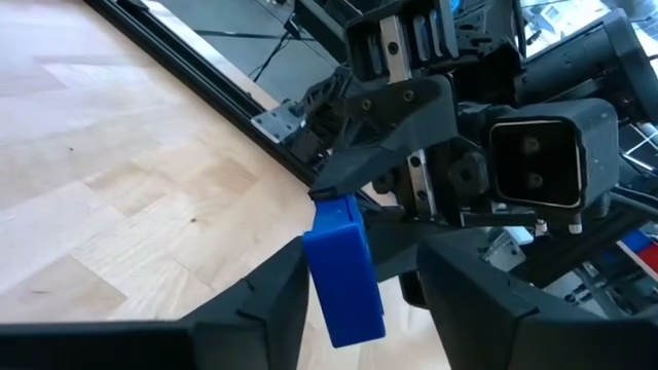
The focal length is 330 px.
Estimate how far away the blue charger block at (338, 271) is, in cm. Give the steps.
Actual size ≈ 1.6 cm
Endpoints: (312, 278), (372, 264)
Size in pixels = √((372 - 312)² + (278 - 264)²) = 62 px
Distance = focal length × actual size / size in pixels = 330 × 1.6 / 62 = 8.5 cm
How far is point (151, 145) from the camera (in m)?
0.33
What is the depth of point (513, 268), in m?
0.47
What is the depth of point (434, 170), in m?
0.18
